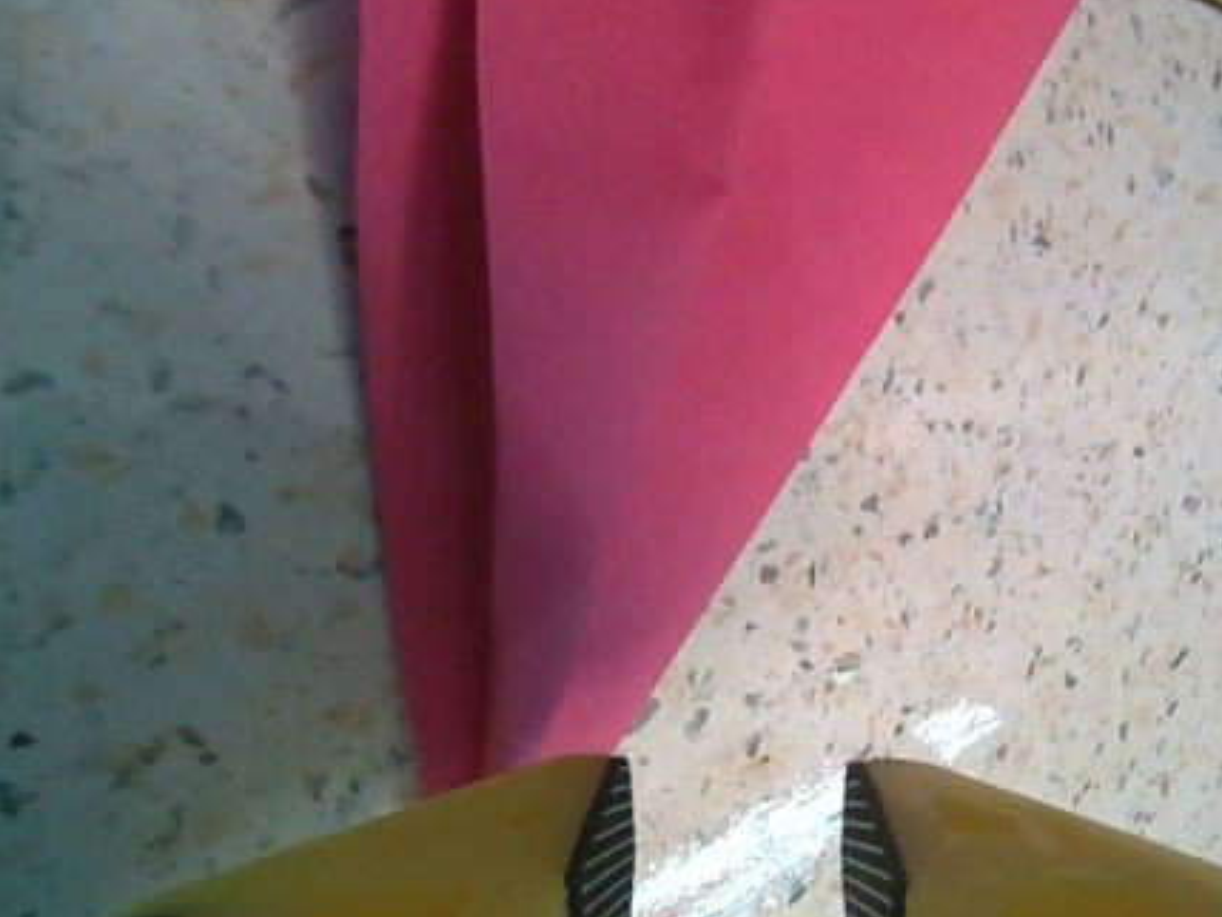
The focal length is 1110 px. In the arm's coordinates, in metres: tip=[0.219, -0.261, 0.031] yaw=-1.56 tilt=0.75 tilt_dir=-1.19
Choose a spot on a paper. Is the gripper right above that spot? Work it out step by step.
Paper: at (707, 32)
Spot straight below the gripper: (593, 709)
Gap right in the image ~ 0.013 m
Gap up in the image ~ 0.064 m
Image right, in the arm's axes = (cos(yaw), sin(yaw)) = (cos(-1.56), sin(-1.56)) = (0.011, -1.000)
Image up, in the arm's axes = (-sin(yaw), cos(yaw)) = (1.000, 0.011)
Move = gap right * image right + gap up * image up = 0.013 * (0.011, -1.000) + 0.064 * (1.000, 0.011) = (0.064, -0.012) m
Target = tip + move = (0.219, -0.261) + (0.064, -0.012) = (0.283, -0.273) m
Distance to move = sqrt(0.064**2 + (-0.012)**2) = 0.065 m
Lined up (within 0.02 m)? 0.065 >= 0.02, so no
